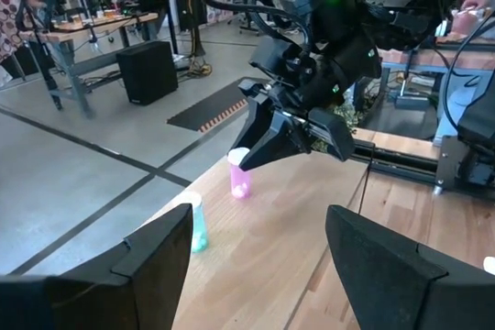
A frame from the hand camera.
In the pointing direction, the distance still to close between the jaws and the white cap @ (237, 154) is 0.246 m.
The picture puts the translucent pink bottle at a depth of 0.361 m.
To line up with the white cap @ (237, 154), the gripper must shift left.
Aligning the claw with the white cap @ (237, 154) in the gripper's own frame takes 0.012 m left and 0.052 m down.
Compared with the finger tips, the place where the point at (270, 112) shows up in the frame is higher.
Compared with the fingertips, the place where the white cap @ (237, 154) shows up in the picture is higher.
